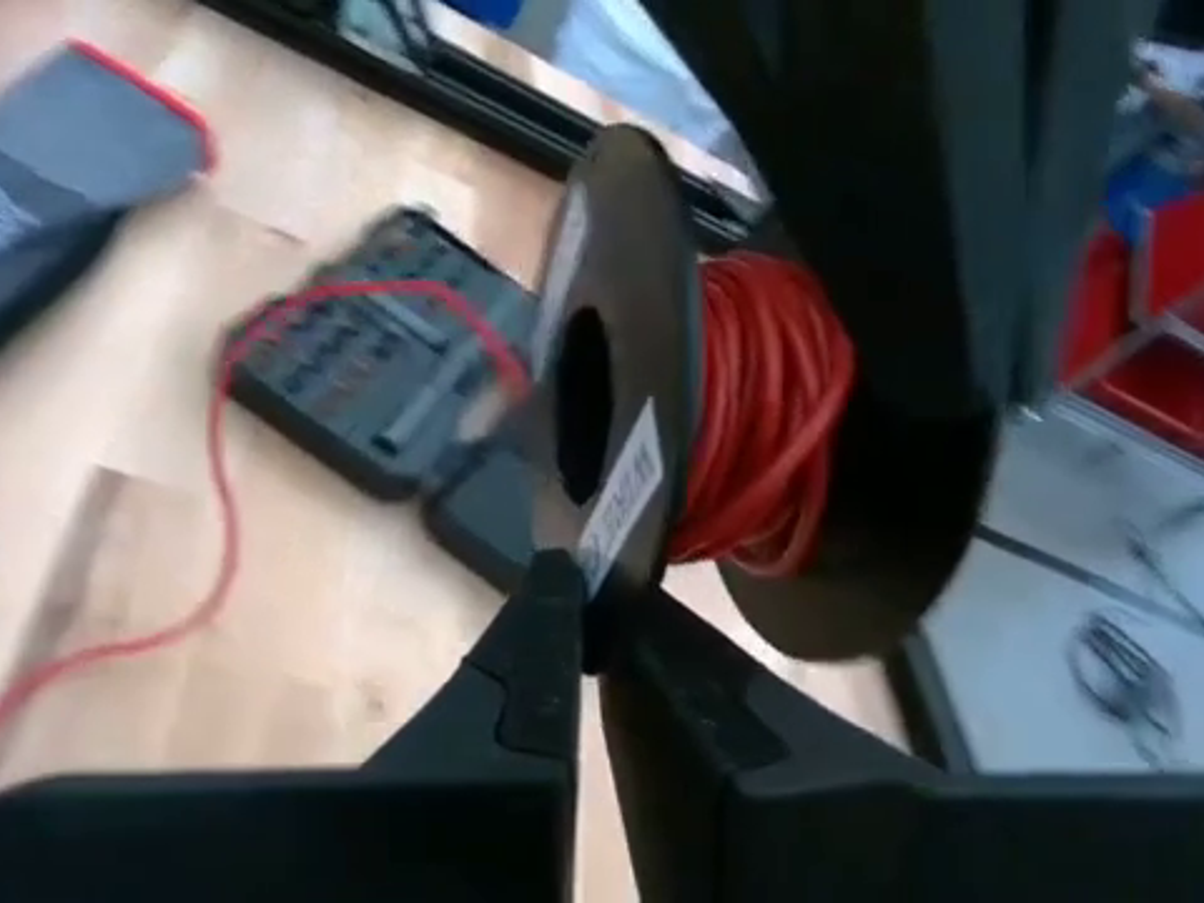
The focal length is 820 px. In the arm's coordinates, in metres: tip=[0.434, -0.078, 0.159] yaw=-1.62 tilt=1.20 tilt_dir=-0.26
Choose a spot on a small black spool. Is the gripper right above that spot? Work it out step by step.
Small black spool: pixel (588, 377)
Going straight down, the gripper lands at: (589, 594)
Offset right in the picture: about -0.007 m
Offset up in the picture: about 0.027 m
Picture right, in the arm's axes = (cos(yaw), sin(yaw)) = (cos(-1.62), sin(-1.62)) = (-0.049, -0.999)
Picture up, in the arm's axes = (-sin(yaw), cos(yaw)) = (0.999, -0.049)
Move = offset right * picture right + offset up * picture up = -0.007 * (-0.049, -0.999) + 0.027 * (0.999, -0.049) = (0.027, 0.006) m
New position = tip + move = (0.434, -0.078) + (0.027, 0.006) = (0.461, -0.072) m
Distance to move = sqrt(0.027^2 + 0.006^2) = 0.028 m
Lined up (within 0.02 m)? 0.028 >= 0.02, so no
